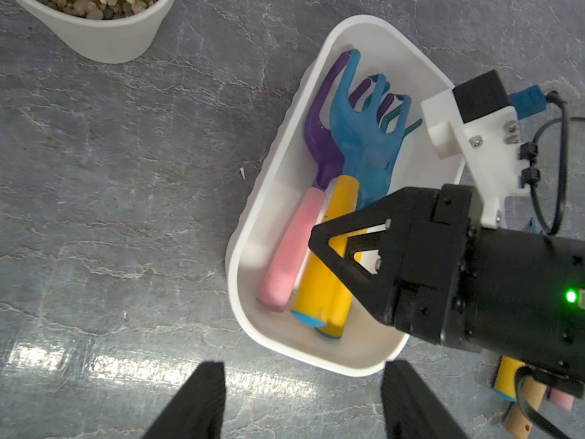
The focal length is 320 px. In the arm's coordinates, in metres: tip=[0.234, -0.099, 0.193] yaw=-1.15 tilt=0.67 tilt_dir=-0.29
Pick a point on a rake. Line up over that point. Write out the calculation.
Rake: pixel (367, 130)
Spot straight below the gripper: (194, 269)
Error right in the picture ≈ 0.129 m
Error up in the picture ≈ 0.104 m
Picture right, in the arm's axes = (cos(yaw), sin(yaw)) = (cos(-1.15), sin(-1.15)) = (0.408, -0.913)
Picture up, in the arm's axes = (-sin(yaw), cos(yaw)) = (0.913, 0.408)
Move = error right × picture right + error up × picture up = 0.129 × (0.408, -0.913) + 0.104 × (0.913, 0.408) = (0.148, -0.075) m
Goal = tip + move = (0.234, -0.099) + (0.148, -0.075) = (0.382, -0.174) m
Length of the move = √(0.148² + (-0.075)²) = 0.166 m
Lined up to begin with (within 0.02 m)? 0.166 ≥ 0.02, so no
